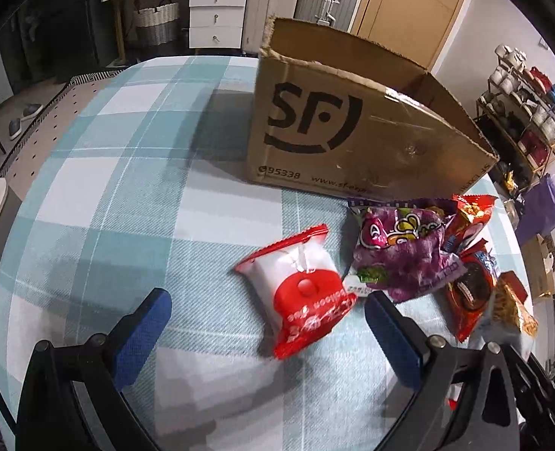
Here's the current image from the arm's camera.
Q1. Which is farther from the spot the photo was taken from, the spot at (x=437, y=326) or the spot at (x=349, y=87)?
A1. The spot at (x=437, y=326).

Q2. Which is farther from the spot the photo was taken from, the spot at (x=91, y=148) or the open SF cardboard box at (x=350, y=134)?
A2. The spot at (x=91, y=148).

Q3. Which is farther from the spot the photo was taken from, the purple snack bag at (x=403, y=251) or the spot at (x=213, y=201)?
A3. The spot at (x=213, y=201).

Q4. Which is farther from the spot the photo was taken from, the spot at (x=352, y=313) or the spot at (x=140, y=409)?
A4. The spot at (x=352, y=313).

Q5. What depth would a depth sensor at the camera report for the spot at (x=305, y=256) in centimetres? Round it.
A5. Roughly 16 cm.

